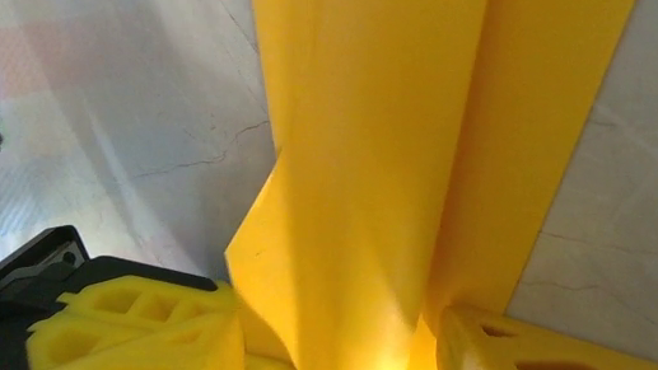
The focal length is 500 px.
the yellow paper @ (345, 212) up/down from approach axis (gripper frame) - 0.9 in up
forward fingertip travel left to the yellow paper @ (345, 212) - 0.2 in
